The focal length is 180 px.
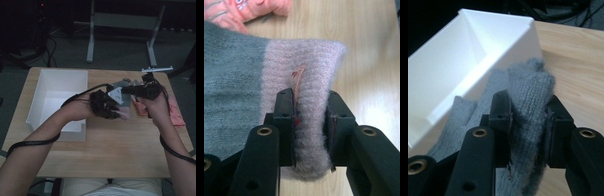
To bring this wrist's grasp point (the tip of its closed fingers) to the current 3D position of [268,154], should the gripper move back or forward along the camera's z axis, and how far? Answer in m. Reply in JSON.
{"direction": "back", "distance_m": 0.055}

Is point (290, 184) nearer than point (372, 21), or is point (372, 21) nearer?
point (290, 184)

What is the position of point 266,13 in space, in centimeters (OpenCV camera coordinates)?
(-7.5, -17.8, 36.7)

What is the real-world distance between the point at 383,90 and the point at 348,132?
25.9cm

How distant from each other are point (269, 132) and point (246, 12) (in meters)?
0.356

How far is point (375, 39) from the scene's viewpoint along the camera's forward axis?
341 mm

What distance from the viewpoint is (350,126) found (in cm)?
7.8

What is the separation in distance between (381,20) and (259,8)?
0.241 m

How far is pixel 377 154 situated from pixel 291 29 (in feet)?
1.149

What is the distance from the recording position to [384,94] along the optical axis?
1.003ft

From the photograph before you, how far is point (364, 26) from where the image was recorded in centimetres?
35.3

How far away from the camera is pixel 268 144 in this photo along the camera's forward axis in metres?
0.064

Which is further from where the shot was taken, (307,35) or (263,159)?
(307,35)

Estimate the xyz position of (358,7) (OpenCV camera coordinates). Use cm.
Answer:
(11.5, -18.4, 36.9)

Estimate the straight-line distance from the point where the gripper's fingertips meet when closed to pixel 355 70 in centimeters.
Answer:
23.7

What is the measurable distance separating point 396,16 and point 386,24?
27 mm

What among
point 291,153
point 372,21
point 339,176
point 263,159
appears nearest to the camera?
point 263,159

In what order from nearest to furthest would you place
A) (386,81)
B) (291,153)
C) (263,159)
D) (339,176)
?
(263,159) → (291,153) → (339,176) → (386,81)

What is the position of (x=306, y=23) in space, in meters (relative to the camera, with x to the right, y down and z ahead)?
(0.009, -0.155, 0.369)

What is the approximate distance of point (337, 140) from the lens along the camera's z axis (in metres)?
0.080

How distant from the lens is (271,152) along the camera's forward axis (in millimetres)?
60

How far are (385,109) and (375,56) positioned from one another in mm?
99

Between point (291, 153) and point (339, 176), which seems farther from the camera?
point (339, 176)

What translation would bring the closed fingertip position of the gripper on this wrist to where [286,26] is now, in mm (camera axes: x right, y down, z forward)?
(-36, -158, 257)

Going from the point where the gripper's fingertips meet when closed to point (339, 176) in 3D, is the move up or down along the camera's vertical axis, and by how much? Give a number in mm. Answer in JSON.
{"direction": "down", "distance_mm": 111}

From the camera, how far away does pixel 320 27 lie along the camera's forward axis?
36.2 centimetres

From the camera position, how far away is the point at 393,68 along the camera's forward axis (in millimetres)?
320
